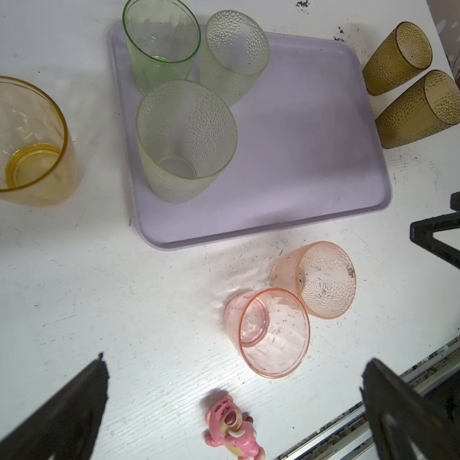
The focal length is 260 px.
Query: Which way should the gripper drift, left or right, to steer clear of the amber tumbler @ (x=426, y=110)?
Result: left
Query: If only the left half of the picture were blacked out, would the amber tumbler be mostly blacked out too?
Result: no
